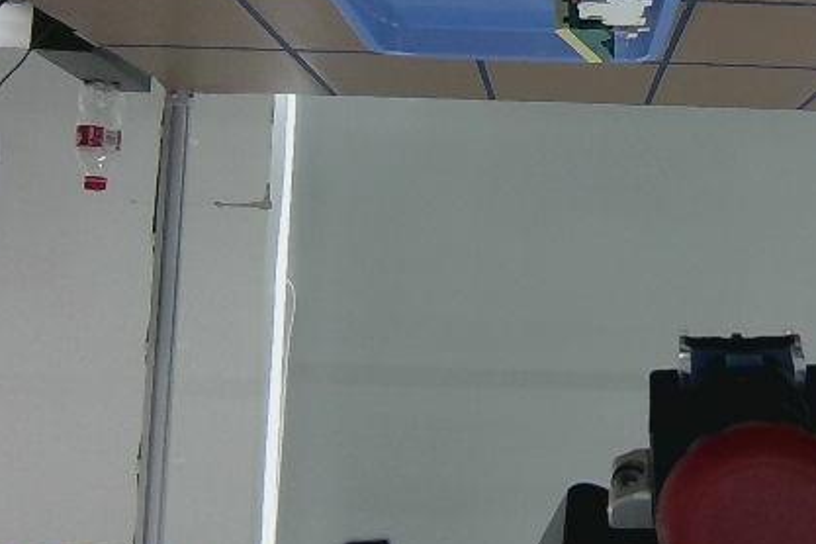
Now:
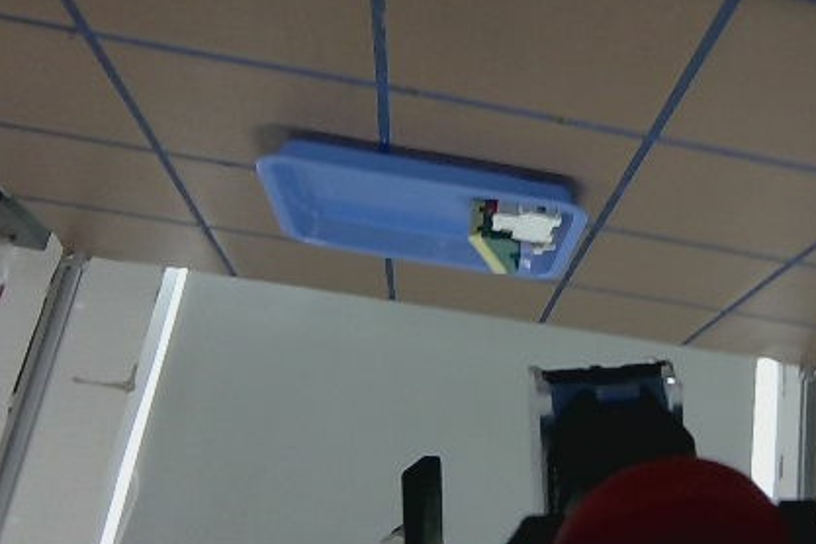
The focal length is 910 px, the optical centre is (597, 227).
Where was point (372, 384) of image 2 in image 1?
[491, 177]
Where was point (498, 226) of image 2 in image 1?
[585, 14]
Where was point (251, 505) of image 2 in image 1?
[398, 301]
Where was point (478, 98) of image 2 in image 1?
out of view
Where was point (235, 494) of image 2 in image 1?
[382, 292]
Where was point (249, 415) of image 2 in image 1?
[381, 219]
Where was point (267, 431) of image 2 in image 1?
[400, 232]
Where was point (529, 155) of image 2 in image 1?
out of view
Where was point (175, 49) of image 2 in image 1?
out of view
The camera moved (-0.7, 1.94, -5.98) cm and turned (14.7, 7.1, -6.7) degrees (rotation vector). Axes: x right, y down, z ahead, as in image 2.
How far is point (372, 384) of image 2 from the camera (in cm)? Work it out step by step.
Same point in image 1: (491, 177)
Lens distortion: small
With the camera's turn undone = (491, 177) rotated by (-14.7, -7.1, 6.7) degrees = (364, 395)
Shift in y = 395 - 384 = 11 px
Pixels from centre = 395 - 227 = 168 px
Depth = (focal length × move down - pixels from centre × move ahead) / shift = (910 × 1.94 - 168 × (-5.98)) / 11 = (1765.4 - (-1004.64)) / 11 = 2770.04 / 11 = 251.8 cm
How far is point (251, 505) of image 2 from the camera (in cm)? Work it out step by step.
Same point in image 1: (398, 301)
Lens distortion: small
With the camera's turn undone = (398, 301) rotated by (-14.7, -7.1, 6.7) degrees = (239, 520)
Shift in y = 520 - 505 = 15 px
Pixels from centre = 520 - 227 = 293 px
Depth = (focal length × move down - pixels from centre × move ahead) / shift = (910 × 1.94 - 293 × (-5.98)) / 15 = (1765.4 - (-1752.14)) / 15 = 3517.54 / 15 = 234.5 cm
